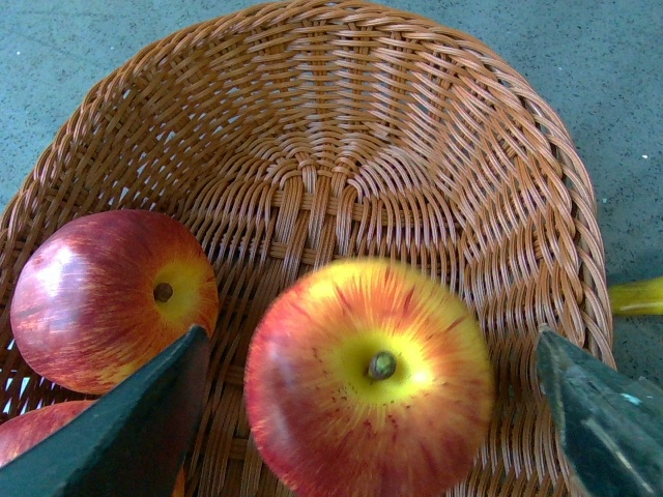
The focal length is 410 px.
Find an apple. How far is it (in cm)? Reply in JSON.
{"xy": [369, 380], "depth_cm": 10.7}
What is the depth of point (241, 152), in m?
0.246
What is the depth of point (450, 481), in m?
0.102
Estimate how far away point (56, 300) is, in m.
0.129
